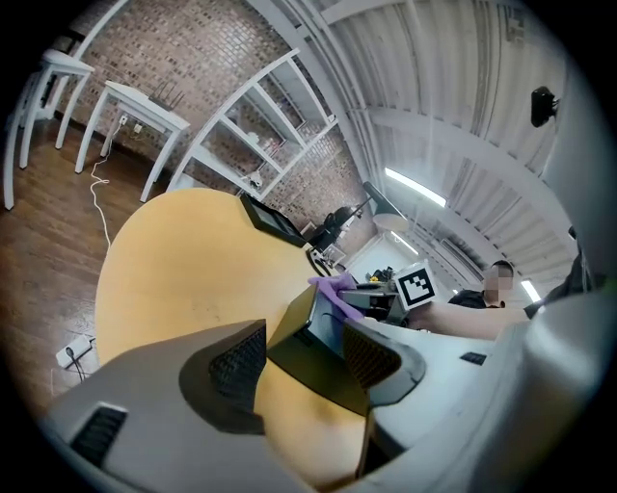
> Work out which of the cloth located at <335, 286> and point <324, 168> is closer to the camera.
the cloth located at <335, 286>
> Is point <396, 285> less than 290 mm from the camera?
yes
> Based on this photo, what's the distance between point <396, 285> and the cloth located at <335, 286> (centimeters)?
roughly 12.9 cm
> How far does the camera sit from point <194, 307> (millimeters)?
roughly 141 mm
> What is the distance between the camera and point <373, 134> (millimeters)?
roughly 2062 mm
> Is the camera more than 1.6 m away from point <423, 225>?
yes
